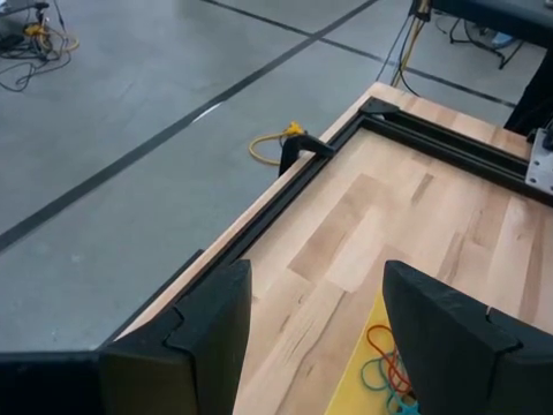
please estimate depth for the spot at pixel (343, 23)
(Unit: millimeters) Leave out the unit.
3204
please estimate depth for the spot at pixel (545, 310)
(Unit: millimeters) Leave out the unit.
439
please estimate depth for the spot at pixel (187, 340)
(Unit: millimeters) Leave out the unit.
62
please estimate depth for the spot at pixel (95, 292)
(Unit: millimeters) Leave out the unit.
1349
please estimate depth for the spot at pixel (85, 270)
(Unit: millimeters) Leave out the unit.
1409
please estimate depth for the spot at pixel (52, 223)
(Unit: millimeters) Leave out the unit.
1557
